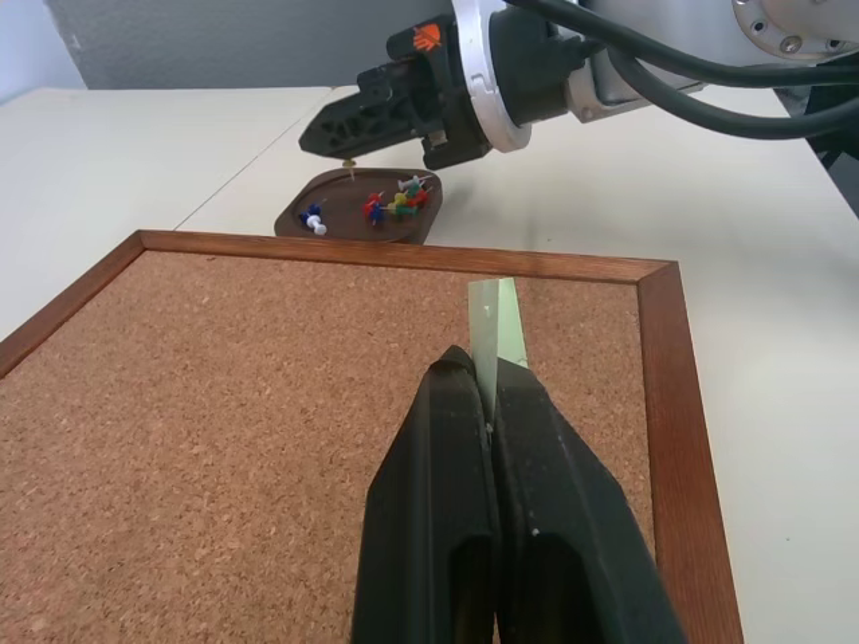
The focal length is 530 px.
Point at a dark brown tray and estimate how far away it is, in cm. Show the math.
Pixel: (344, 195)
Edges: (294, 199), (439, 207)
Apparent size = √((439 - 294)² + (207 - 199)²) = 145 px
Real size ≈ 9.0 cm
Distance from the camera = focal length × real size / apparent size = 530 × 9.0 / 145 = 32.9 cm
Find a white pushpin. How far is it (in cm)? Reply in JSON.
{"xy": [314, 222], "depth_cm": 29.6}
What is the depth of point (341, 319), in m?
0.230
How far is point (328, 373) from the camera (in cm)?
20.5
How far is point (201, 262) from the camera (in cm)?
27.7
